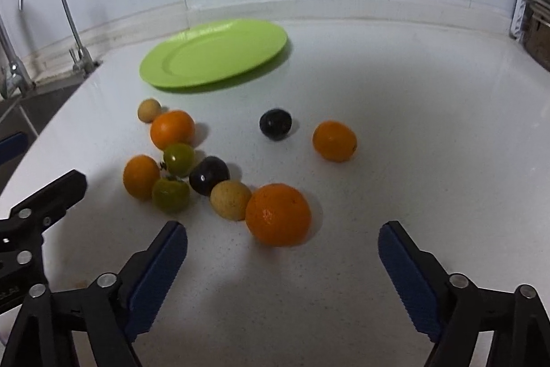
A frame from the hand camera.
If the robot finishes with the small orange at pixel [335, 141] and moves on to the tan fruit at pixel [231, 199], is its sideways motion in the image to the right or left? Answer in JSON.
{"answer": "left"}

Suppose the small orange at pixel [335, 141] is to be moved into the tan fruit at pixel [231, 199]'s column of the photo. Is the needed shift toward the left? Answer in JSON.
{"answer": "yes"}

